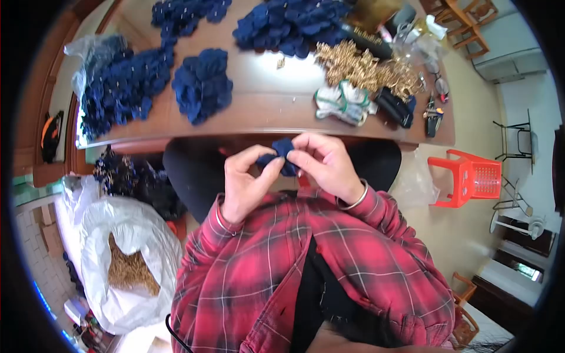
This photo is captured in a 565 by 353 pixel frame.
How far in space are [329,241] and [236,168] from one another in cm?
15.6

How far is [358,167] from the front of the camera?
16.84 inches

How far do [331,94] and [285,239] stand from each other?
276 mm

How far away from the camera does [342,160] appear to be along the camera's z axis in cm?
24.0

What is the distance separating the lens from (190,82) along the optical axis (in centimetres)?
25.6

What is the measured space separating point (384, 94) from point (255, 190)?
0.349m

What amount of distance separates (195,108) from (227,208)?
190 mm

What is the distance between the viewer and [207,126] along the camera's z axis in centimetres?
33.6

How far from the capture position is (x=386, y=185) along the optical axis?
46.4 cm

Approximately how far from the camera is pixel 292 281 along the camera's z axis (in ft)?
0.512

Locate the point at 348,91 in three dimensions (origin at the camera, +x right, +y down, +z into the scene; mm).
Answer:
(113, -154, 316)

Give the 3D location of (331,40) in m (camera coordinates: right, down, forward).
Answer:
(0.086, -0.269, 0.299)

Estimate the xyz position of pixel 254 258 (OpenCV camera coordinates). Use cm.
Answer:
(-4.5, 10.9, 20.5)

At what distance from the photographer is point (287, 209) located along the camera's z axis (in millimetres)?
322

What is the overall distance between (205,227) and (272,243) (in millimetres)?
143

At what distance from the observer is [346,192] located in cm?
24.9

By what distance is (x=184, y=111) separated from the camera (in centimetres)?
29.4
